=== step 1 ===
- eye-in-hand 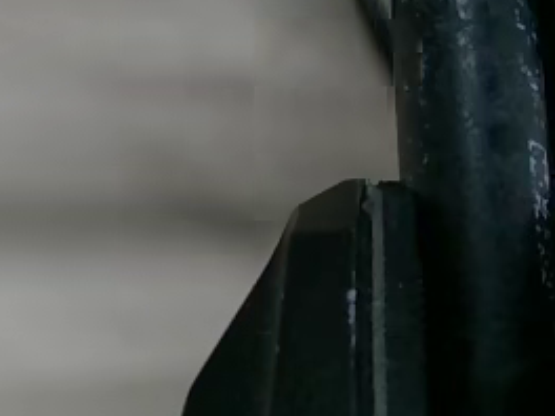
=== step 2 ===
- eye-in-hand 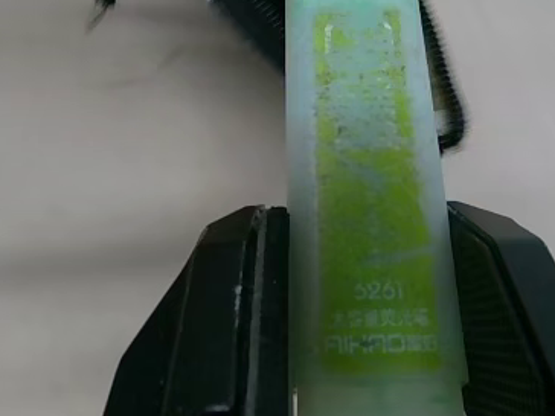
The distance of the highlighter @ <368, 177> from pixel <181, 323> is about 3.8 cm.
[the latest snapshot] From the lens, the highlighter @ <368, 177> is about 9.0 cm away.
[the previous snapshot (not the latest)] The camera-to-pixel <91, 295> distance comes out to 13.9 cm.
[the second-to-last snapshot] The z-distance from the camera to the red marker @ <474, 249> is 8.2 cm.
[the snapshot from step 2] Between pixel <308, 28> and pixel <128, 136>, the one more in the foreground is pixel <308, 28>.
